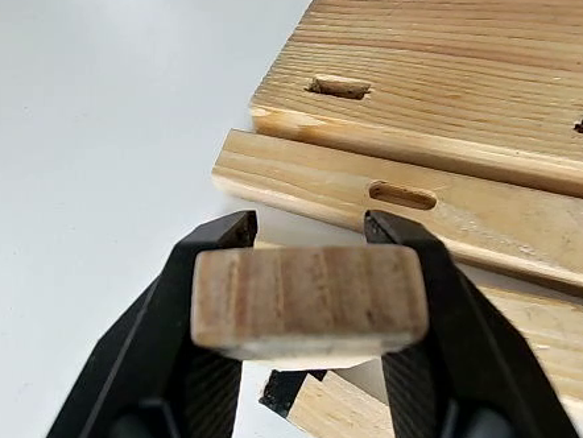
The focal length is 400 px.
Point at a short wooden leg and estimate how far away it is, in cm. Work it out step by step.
Pixel: (310, 301)
Edge pixels: (191, 310), (426, 304)
Size in the image = √((426 − 191)² + (310 − 304)²) = 235 px
True size ≈ 3.5 cm
Distance = focal length × true size / size in the image = 400 × 3.5 / 235 = 6.0 cm
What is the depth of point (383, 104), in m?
0.21
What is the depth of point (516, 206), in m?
0.17
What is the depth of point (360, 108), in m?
0.21
